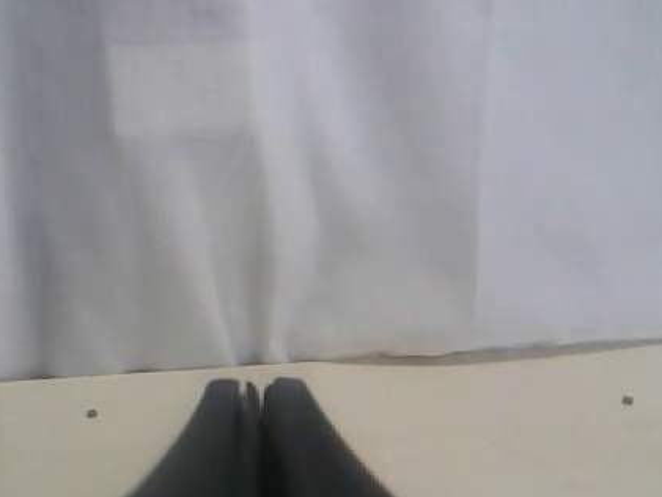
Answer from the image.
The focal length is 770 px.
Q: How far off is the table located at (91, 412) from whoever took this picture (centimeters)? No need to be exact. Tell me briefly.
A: From the viewpoint of this photo, the table located at (91, 412) is 65 centimeters away.
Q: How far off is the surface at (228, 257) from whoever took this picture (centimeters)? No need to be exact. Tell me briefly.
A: From the viewpoint of this photo, the surface at (228, 257) is 69 centimeters away.
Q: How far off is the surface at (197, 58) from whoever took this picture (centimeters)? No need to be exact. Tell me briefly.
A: From the viewpoint of this photo, the surface at (197, 58) is 64 centimeters away.
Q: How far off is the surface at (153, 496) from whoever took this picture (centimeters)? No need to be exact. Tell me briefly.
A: From the viewpoint of this photo, the surface at (153, 496) is 8 centimeters away.
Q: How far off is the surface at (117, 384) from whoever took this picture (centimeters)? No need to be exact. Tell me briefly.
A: From the viewpoint of this photo, the surface at (117, 384) is 70 centimeters away.
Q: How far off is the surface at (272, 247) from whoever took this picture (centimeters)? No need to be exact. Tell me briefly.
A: From the viewpoint of this photo, the surface at (272, 247) is 69 centimeters away.
